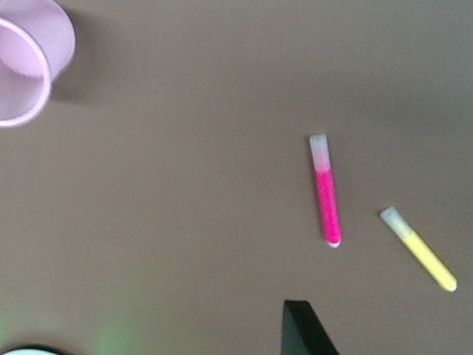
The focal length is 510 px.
### Scanning the photo bottom row first and moving up, which gets encountered later, the pink marker near x=325, y=192 or the pink cup near x=1, y=60?
(1) the pink marker
(2) the pink cup
(2)

### From the camera's view, if a tape measure were pulled out from the pink cup near x=1, y=60 to reach the gripper, which way would it extend, left or right?
(1) left
(2) right
(2)

### If this shot were displayed unmirrored, unlike a selfie preview, is the pink marker near x=325, y=192 on the right or left of the pink cup near x=1, y=60?
(1) left
(2) right
(2)

### With y measured upward from the image's bottom edge, which of the pink marker near x=325, y=192 or the pink cup near x=1, y=60 comes first when sorting by y descending?
(1) the pink marker
(2) the pink cup
(2)

### If the camera pans right, does the pink marker near x=325, y=192 leave the frame later or earlier than whatever is at the centre right now?
(1) earlier
(2) later
(2)

